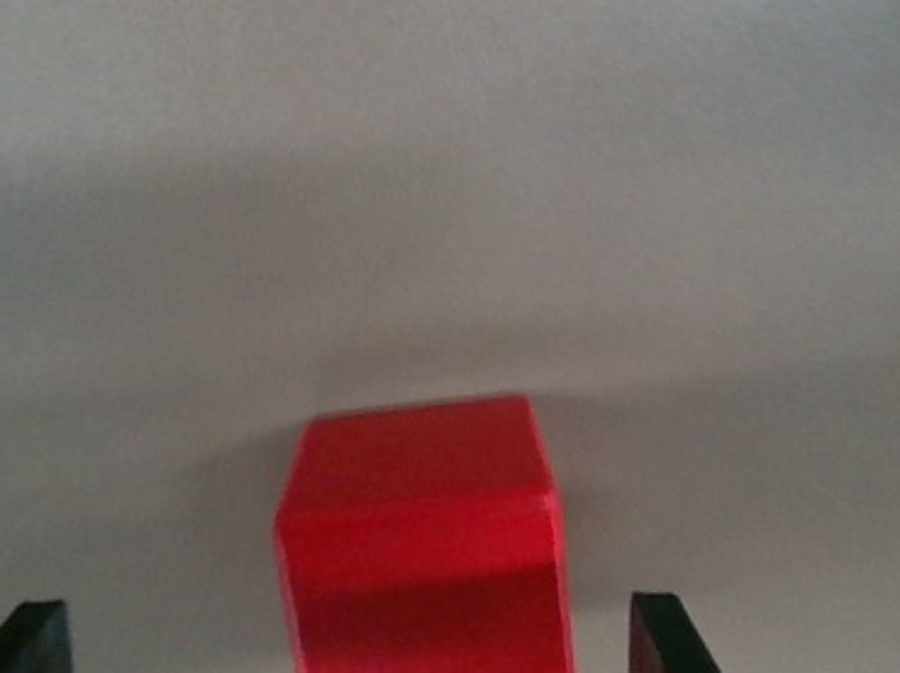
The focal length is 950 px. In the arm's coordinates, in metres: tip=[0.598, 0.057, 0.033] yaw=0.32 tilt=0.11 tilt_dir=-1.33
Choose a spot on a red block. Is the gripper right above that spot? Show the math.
Red block: pixel (428, 571)
Where the gripper would land: (355, 616)
Error right in the image ≈ 0.014 m
Error up in the image ≈ 0.009 m
Image right, in the arm's axes = (cos(yaw), sin(yaw)) = (cos(0.32), sin(0.32)) = (0.949, 0.315)
Image up, in the arm's axes = (-sin(yaw), cos(yaw)) = (-0.315, 0.949)
Move = error right × image right + error up × image up = 0.014 × (0.949, 0.315) + 0.009 × (-0.315, 0.949) = (0.010, 0.013) m
Target = tip + move = (0.598, 0.057) + (0.010, 0.013) = (0.608, 0.070) m
Distance to move = √(0.010² + 0.013²) = 0.016 m
Lined up (within 0.02 m)? 0.016 < 0.02, so yes
